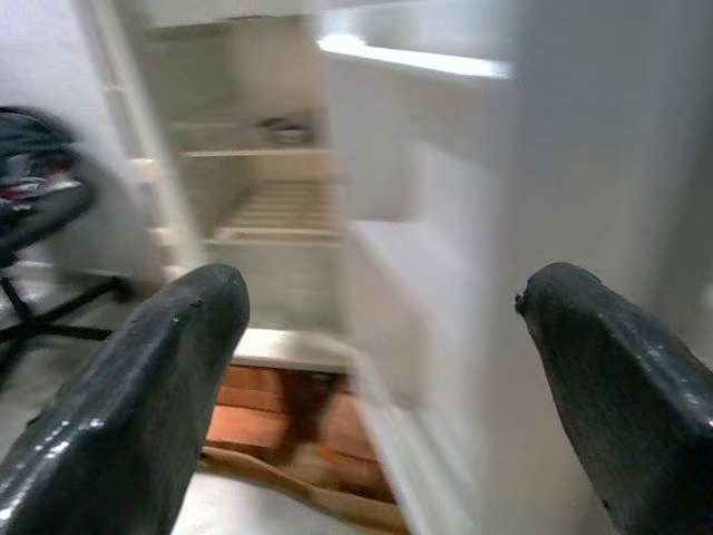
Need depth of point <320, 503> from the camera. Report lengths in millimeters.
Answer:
roughly 839 millimeters
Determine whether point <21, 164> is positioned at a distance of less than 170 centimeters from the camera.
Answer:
yes
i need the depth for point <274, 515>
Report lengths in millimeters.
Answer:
roughly 850 millimeters
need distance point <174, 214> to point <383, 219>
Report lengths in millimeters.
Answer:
roughly 434 millimeters
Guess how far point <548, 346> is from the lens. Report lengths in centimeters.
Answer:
roughly 9.2 centimeters
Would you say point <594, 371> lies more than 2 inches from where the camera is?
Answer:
yes
